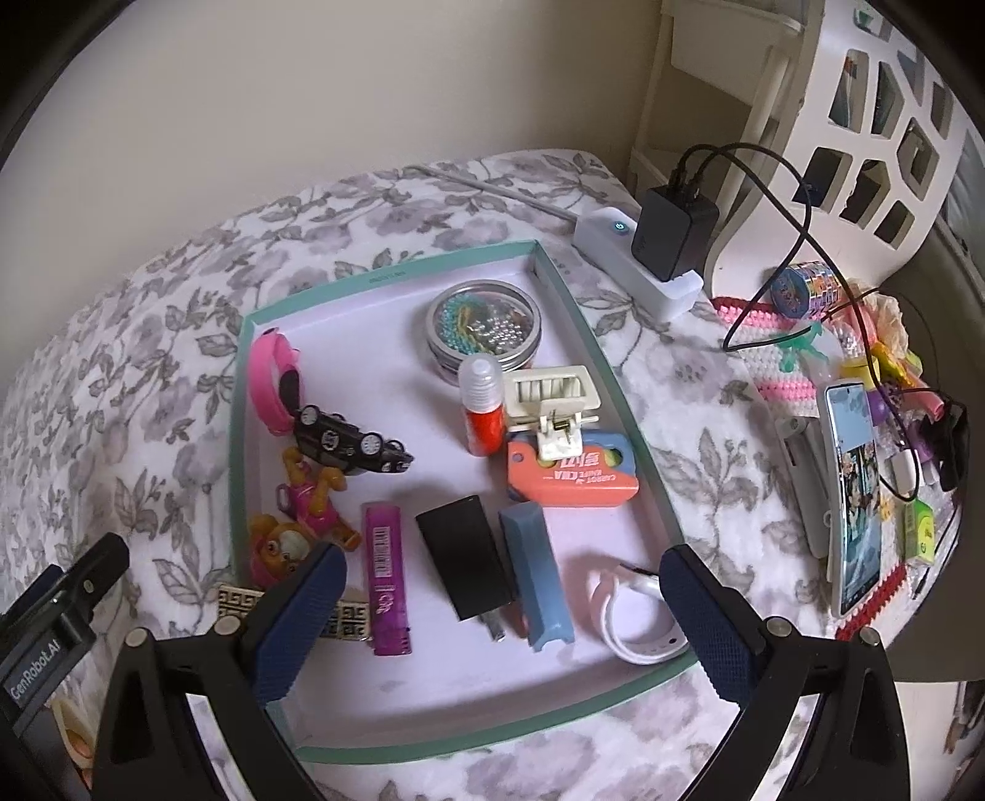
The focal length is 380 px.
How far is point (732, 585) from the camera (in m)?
0.188
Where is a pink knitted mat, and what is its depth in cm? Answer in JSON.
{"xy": [782, 364], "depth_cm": 27.8}
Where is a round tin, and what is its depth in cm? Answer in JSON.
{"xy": [484, 330], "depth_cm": 22.3}
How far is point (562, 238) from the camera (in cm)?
30.8
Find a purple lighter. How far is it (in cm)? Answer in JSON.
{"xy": [386, 580], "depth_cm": 17.8}
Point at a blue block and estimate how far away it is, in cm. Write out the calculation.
Position in the image: (536, 573)
Edges: (514, 581), (558, 569)
Apparent size = √((558 - 514)² + (581 - 569)²) = 46 px
True size ≈ 2.0 cm
Distance from the camera = focal length × true size / apparent size = 380 × 2.0 / 46 = 16.5 cm
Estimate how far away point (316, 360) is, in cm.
24.7
